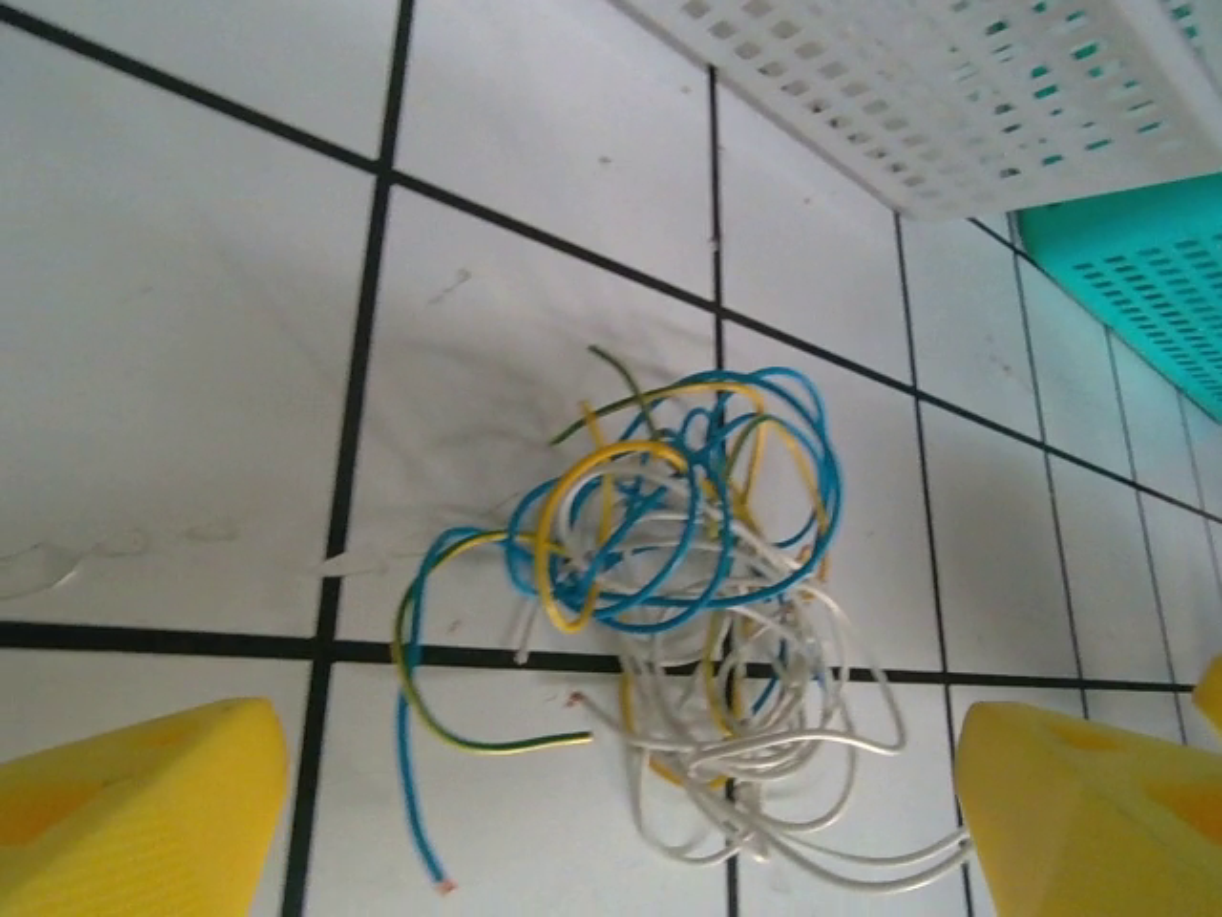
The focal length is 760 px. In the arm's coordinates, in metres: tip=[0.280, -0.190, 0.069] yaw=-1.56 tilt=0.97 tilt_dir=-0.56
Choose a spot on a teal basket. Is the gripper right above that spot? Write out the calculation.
Teal basket: pixel (1135, 256)
Going straight down, the gripper lands at: (416, 726)
Offset right in the picture ≈ 0.304 m
Offset up in the picture ≈ 0.195 m
Picture right, in the arm's axes = (cos(yaw), sin(yaw)) = (cos(-1.56), sin(-1.56)) = (0.011, -1.000)
Picture up, in the arm's axes = (-sin(yaw), cos(yaw)) = (1.000, 0.011)
Move = offset right · picture right + offset up · picture up = 0.304 · (0.011, -1.000) + 0.195 · (1.000, 0.011) = (0.198, -0.302) m
New position = tip + move = (0.280, -0.190) + (0.198, -0.302) = (0.478, -0.492) m
Length of the move = √(0.198² + (-0.302)²) = 0.361 m
Lined up (within 0.02 m)? 0.361 ≥ 0.02, so no
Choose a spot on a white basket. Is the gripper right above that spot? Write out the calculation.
White basket: pixel (961, 106)
Going straight down, the gripper lands at: (416, 726)
Offset right in the picture ≈ 0.130 m
Offset up in the picture ≈ 0.172 m
Picture right, in the arm's axes = (cos(yaw), sin(yaw)) = (cos(-1.56), sin(-1.56)) = (0.011, -1.000)
Picture up, in the arm's axes = (-sin(yaw), cos(yaw)) = (1.000, 0.011)
Move = offset right · picture right + offset up · picture up = 0.130 · (0.011, -1.000) + 0.172 · (1.000, 0.011) = (0.173, -0.128) m
New position = tip + move = (0.280, -0.190) + (0.173, -0.128) = (0.453, -0.318) m
Length of the move = √(0.173² + (-0.128)²) = 0.215 m
Lined up (within 0.02 m)? 0.215 ≥ 0.02, so no
